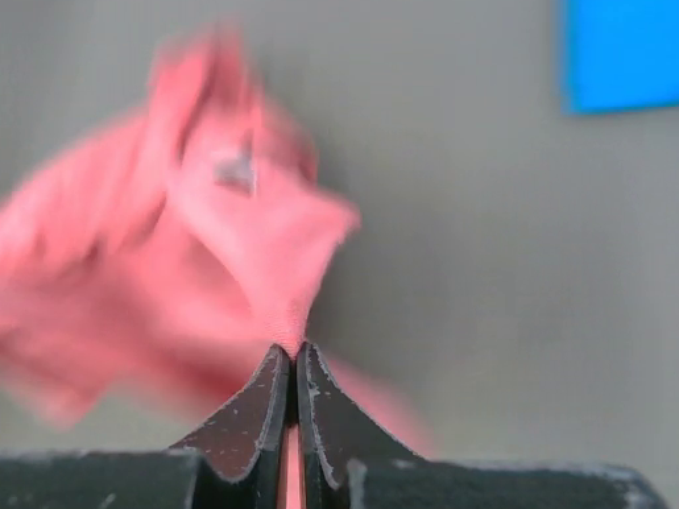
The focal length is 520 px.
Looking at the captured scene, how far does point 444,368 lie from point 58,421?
0.35 meters

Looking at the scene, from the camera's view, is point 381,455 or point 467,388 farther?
point 467,388

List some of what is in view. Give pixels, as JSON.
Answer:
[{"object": "shirt", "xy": [214, 264]}]

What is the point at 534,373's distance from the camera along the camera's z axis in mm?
396

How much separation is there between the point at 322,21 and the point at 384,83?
0.331 ft

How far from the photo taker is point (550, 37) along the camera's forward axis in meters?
0.47

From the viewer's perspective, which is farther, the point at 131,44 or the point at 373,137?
the point at 131,44

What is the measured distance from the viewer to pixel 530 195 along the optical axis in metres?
0.44

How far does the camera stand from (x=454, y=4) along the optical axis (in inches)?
19.84

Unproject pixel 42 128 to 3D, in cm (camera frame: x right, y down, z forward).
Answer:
(-33.4, -14.2, 56.4)

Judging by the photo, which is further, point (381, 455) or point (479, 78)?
point (479, 78)

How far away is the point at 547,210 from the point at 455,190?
0.246 ft

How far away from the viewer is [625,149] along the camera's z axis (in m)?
0.43

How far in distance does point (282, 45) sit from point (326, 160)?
14.1 centimetres

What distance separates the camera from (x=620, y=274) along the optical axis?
405mm

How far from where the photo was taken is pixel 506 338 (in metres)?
0.41

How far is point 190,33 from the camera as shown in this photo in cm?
56.0

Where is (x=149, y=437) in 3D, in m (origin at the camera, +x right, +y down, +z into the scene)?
(-0.167, 0.161, 0.437)
